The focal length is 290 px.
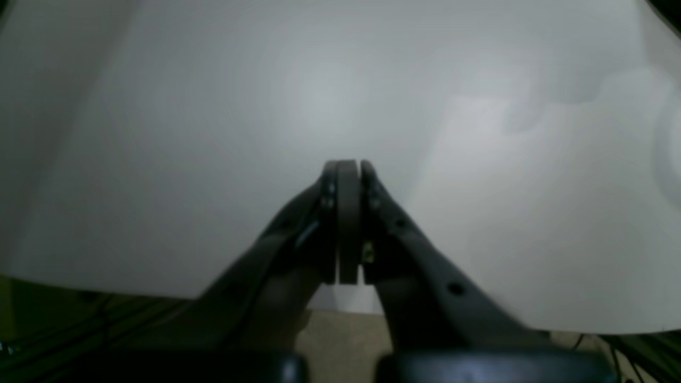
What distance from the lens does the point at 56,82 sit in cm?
22.6

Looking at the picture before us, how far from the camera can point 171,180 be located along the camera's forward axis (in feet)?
0.700

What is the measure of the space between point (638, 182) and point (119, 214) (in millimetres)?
344

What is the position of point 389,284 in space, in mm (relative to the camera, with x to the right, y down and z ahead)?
(13, 27, 87)

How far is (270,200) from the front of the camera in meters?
0.202

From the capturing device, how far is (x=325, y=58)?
0.199m

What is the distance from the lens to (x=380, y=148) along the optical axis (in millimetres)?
191

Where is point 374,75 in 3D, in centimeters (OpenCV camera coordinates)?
(1.9, -8.0, 19.3)

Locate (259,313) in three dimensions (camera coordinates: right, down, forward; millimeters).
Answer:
(-18, 25, 60)

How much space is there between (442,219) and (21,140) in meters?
0.332

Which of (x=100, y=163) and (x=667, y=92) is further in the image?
(x=100, y=163)

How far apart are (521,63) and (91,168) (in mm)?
313

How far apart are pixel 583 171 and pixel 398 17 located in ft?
0.492

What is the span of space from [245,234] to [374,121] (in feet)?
0.392

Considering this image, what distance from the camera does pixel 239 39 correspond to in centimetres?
21.1

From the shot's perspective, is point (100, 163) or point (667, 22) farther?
point (100, 163)

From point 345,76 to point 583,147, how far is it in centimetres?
15.2

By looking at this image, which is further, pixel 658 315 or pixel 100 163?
pixel 100 163

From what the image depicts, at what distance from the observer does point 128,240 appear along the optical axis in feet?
0.704

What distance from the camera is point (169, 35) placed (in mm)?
218

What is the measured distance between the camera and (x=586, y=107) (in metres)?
0.169
